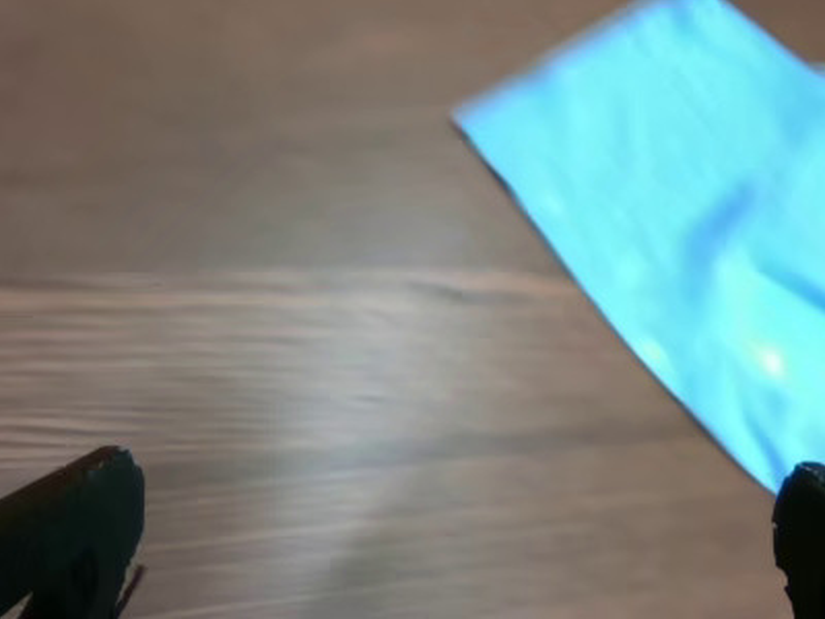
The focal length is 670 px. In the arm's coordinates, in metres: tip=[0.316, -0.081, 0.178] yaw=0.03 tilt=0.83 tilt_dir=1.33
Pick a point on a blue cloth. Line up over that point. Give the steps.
Blue cloth: at (757, 207)
Going straight down, the gripper lands at: (326, 484)
Offset right in the picture: about 0.221 m
Offset up in the picture: about 0.146 m
Picture right, in the arm's axes = (cos(yaw), sin(yaw)) = (cos(0.03), sin(0.03)) = (1.000, 0.030)
Picture up, in the arm's axes = (-sin(yaw), cos(yaw)) = (-0.030, 1.000)
Move = offset right * picture right + offset up * picture up = 0.221 * (1.000, 0.030) + 0.146 * (-0.030, 1.000) = (0.217, 0.153) m
Target = tip + move = (0.316, -0.081) + (0.217, 0.153) = (0.533, 0.072) m
Length of the move = sqrt(0.217^2 + 0.153^2) = 0.266 m
Lined up already (within 0.02 m)? 0.266 >= 0.02, so no
